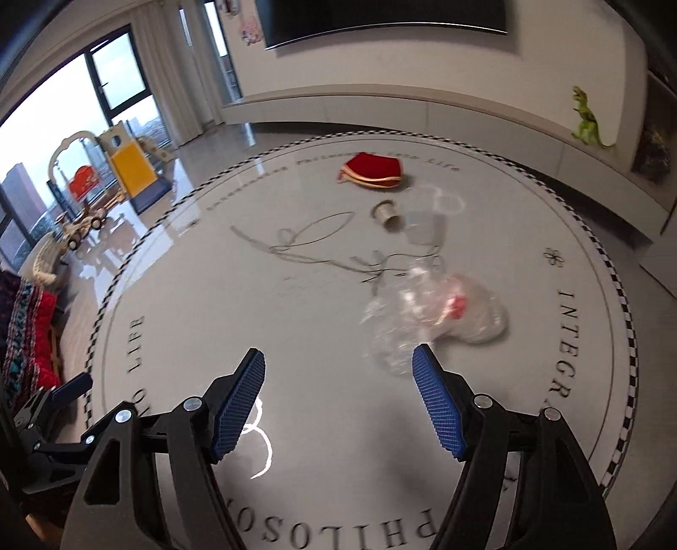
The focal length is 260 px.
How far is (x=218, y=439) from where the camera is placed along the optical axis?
0.197 ft

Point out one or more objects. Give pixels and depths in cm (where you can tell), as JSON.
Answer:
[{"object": "crumpled clear plastic bag", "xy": [432, 317]}, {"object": "green dinosaur toy", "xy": [588, 123]}, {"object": "round white table", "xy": [295, 339], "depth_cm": 22.0}, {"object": "clear cup", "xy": [423, 224]}]

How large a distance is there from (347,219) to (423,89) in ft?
4.261

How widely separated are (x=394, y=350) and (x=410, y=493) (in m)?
0.114

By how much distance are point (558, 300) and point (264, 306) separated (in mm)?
301

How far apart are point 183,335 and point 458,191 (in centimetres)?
39.0

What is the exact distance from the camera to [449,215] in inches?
11.49

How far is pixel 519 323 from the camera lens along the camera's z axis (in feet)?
0.630

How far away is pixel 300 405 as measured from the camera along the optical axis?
0.183m

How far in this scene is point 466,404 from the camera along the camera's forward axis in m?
0.071

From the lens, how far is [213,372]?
20.8 centimetres

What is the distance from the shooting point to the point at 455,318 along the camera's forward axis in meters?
0.175

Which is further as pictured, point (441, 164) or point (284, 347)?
point (441, 164)

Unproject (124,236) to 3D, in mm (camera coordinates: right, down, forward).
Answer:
(-1486, -339, 1332)

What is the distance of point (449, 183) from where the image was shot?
13.20 inches

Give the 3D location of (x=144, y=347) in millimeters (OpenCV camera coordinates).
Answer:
(-225, 71, 235)

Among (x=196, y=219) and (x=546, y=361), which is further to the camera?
(x=196, y=219)

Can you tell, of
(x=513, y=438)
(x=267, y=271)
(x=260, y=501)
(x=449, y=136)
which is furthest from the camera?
(x=449, y=136)
